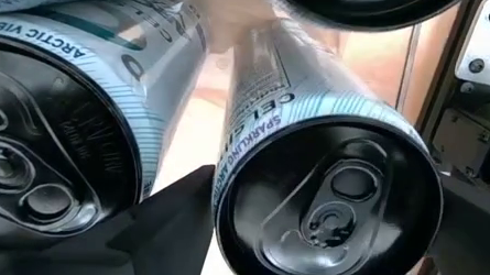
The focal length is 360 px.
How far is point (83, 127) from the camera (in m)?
0.08
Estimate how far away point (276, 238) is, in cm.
8.3
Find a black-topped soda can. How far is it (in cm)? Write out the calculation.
Location: (328, 193)
Edges: (229, 264), (376, 98)
Span in pixels = √((376 − 229)² + (264 − 98)²) = 222 px
True span ≈ 5.0 cm
Depth = focal length × true span / span in pixels = 360 × 5.0 / 222 = 8.1 cm
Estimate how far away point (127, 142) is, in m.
0.08
